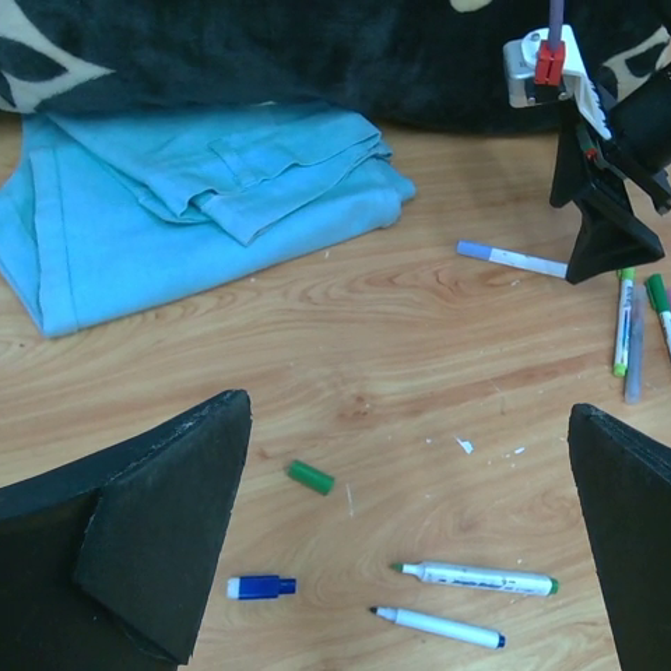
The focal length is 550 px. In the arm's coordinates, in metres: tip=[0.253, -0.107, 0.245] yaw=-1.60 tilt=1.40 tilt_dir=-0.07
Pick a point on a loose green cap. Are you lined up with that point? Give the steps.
Loose green cap: pixel (311, 475)
Where the gripper would land if it went straight down: (334, 546)
Offset right in the image ~ -0.019 m
Offset up in the image ~ 0.041 m
Image right, in the arm's axes = (cos(yaw), sin(yaw)) = (cos(-1.60), sin(-1.60)) = (-0.029, -1.000)
Image up, in the arm's axes = (-sin(yaw), cos(yaw)) = (1.000, -0.029)
Move = offset right * image right + offset up * image up = -0.019 * (-0.029, -1.000) + 0.041 * (1.000, -0.029) = (0.042, 0.018) m
Target = tip + move = (0.253, -0.107) + (0.042, 0.018) = (0.295, -0.089) m
Distance to move = sqrt(0.042**2 + 0.018**2) = 0.046 m
Lined up (within 0.02 m)? 0.046 >= 0.02, so no
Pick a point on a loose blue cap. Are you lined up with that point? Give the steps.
Loose blue cap: pixel (260, 589)
Where the gripper would land if it went straight down: (334, 546)
Offset right in the image ~ -0.042 m
Offset up in the image ~ -0.028 m
Image right, in the arm's axes = (cos(yaw), sin(yaw)) = (cos(-1.60), sin(-1.60)) = (-0.029, -1.000)
Image up, in the arm's axes = (-sin(yaw), cos(yaw)) = (1.000, -0.029)
Move = offset right * image right + offset up * image up = -0.042 * (-0.029, -1.000) + (-0.028) * (1.000, -0.029) = (-0.027, 0.043) m
Target = tip + move = (0.253, -0.107) + (-0.027, 0.043) = (0.226, -0.064) m
Distance to move = sqrt((-0.027)**2 + 0.043**2) = 0.051 m
Lined up (within 0.02 m)? 0.051 >= 0.02, so no
